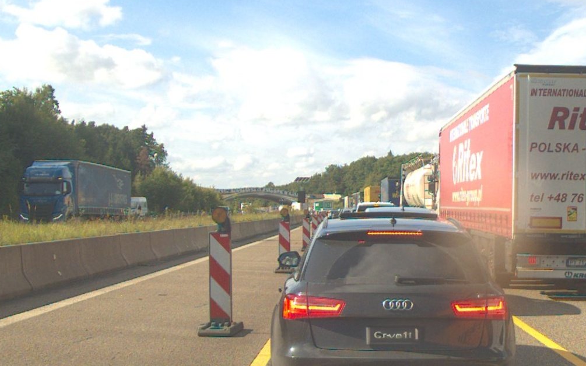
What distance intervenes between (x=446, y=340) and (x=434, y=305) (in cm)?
24

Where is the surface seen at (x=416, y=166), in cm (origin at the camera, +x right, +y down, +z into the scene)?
(581, -74, 4412)

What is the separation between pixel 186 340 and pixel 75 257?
9.85 meters

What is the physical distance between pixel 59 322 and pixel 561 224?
8409 millimetres

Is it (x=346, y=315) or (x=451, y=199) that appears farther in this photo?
(x=451, y=199)

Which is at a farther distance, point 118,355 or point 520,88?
point 520,88

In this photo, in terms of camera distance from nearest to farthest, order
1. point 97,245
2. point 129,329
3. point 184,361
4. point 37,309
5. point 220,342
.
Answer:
point 184,361 < point 220,342 < point 129,329 < point 37,309 < point 97,245

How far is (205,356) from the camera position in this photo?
9.93 metres

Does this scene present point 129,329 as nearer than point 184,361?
No

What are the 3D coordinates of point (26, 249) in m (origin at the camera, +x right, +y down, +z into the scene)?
(-4.79, 1.16, 17.59)

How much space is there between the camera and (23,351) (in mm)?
10285

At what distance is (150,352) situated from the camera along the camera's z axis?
437 inches

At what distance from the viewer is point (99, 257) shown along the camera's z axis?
22.2 meters

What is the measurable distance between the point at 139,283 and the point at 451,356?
14.0m

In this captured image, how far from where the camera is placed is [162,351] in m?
10.3

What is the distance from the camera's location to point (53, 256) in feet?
61.9

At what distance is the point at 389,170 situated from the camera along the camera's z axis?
7532cm

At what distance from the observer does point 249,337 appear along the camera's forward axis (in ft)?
37.2

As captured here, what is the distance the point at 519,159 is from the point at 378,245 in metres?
9.53

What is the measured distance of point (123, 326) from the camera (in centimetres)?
1243

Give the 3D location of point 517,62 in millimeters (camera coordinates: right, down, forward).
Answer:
(3864, -1988, 15973)

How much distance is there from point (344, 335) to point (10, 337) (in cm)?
627

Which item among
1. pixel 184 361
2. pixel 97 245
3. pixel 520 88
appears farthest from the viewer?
pixel 97 245
